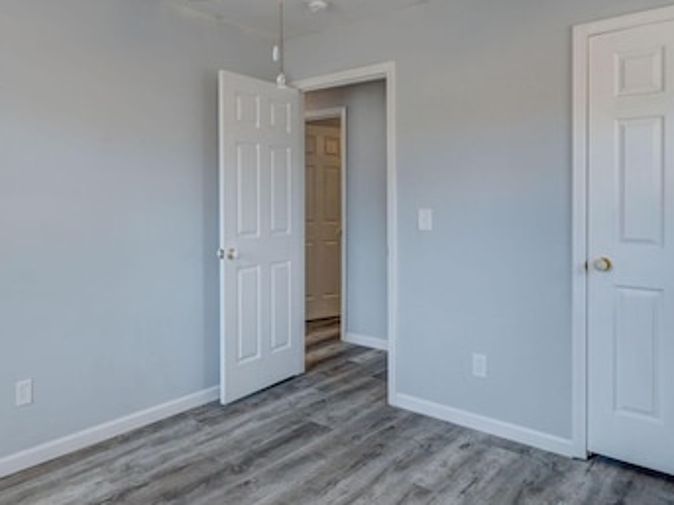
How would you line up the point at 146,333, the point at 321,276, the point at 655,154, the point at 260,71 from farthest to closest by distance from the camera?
the point at 321,276 > the point at 260,71 > the point at 146,333 > the point at 655,154

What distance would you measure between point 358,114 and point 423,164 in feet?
5.24

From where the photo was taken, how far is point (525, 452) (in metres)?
2.85

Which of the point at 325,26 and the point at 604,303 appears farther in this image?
the point at 325,26

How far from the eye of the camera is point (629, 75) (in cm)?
251

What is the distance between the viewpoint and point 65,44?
247 centimetres

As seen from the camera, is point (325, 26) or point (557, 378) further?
point (325, 26)

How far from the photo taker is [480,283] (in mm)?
3023

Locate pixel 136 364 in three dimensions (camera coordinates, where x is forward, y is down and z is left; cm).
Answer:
(291, 61, 112)

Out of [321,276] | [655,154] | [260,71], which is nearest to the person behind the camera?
[655,154]

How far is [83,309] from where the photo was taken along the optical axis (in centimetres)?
264

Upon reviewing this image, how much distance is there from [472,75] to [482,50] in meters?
0.14

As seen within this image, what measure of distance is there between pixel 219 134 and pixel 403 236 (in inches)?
50.6

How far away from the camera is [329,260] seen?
5553 millimetres

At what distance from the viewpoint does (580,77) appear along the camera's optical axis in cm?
262

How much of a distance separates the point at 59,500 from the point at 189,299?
1.25 meters

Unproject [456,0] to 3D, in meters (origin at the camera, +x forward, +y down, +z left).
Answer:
(2.93, -1.42, -0.66)

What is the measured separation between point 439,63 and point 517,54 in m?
0.43

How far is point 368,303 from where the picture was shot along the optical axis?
4.67 m

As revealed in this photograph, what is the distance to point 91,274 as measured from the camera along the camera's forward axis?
2.66m

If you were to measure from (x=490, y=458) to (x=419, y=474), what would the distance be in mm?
408

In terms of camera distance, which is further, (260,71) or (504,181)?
(260,71)

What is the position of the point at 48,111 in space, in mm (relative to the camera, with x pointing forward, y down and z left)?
(2418, -694, 1418)
